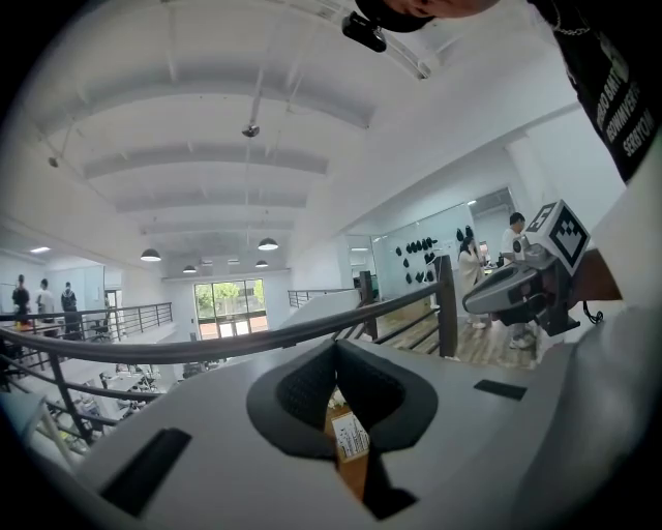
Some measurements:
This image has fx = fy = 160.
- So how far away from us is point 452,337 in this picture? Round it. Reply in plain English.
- Point 452,337 sits 1.3 m from the camera.
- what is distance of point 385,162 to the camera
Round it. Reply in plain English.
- Point 385,162 is at a depth of 1.9 m.
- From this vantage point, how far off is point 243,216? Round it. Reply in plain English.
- Relative to the camera, point 243,216 sits at a depth of 4.5 m.
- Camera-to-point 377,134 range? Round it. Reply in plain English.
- Measured from the camera, point 377,134 is 1.9 m away.
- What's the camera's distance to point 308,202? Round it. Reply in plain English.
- In camera coordinates, point 308,202 has a depth of 4.3 m.
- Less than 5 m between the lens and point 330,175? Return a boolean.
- True
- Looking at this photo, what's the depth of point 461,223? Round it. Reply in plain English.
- Measured from the camera, point 461,223 is 2.6 m away.
